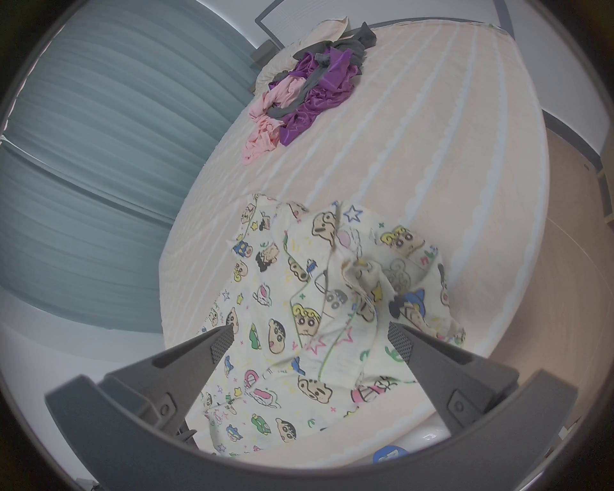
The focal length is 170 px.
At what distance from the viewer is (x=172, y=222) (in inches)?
49.27

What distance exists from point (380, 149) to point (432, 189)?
0.353 feet

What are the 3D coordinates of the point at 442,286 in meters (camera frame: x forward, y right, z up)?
(0.125, 0.126, -0.038)

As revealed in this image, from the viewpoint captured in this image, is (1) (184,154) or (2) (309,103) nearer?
(2) (309,103)

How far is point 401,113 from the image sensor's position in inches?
8.60

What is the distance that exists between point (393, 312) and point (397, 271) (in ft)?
0.160

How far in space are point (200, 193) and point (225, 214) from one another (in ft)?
1.534

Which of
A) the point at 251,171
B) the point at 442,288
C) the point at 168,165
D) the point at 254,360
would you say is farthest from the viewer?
the point at 168,165

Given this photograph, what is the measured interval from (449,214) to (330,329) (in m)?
0.186

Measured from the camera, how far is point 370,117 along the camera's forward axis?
10.03 inches

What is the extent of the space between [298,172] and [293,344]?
30.4 cm

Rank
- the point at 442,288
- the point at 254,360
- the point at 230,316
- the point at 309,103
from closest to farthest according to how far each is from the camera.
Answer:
1. the point at 442,288
2. the point at 254,360
3. the point at 230,316
4. the point at 309,103

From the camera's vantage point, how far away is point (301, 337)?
0.200 metres

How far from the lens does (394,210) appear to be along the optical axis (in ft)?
0.630

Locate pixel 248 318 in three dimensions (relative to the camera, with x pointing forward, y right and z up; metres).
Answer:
(0.283, -0.109, -0.135)

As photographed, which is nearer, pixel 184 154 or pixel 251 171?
pixel 251 171

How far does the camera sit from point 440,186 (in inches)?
6.43

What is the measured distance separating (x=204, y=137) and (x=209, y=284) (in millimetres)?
1364

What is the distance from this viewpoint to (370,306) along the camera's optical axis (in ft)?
0.475

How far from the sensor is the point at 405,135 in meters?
0.206

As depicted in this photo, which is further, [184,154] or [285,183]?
[184,154]

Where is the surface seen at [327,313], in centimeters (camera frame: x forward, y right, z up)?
(20.3, 2.7, -8.6)

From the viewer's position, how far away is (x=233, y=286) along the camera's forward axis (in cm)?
33.0
